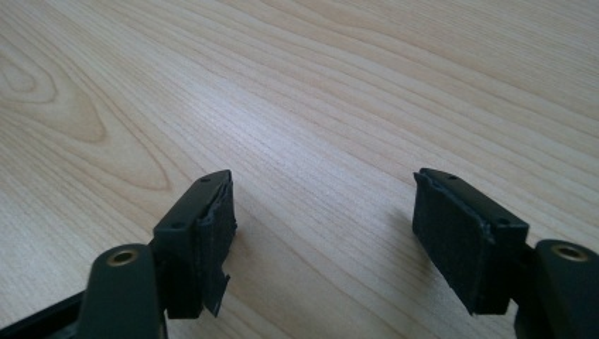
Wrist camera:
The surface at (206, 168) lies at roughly 11.9 cm from the camera.
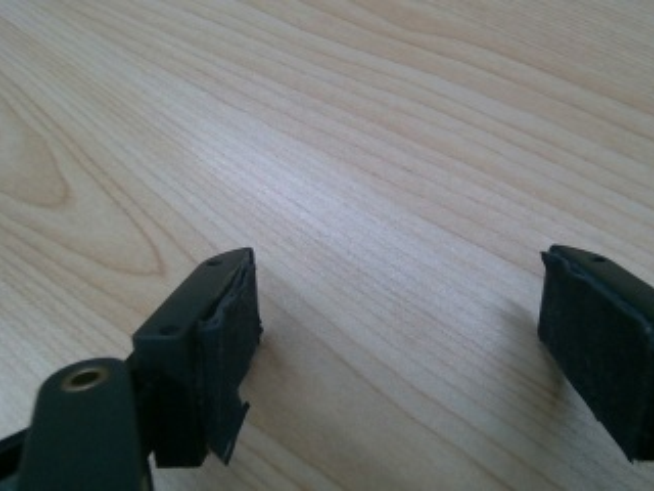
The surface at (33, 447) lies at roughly 5.0 cm from the camera.
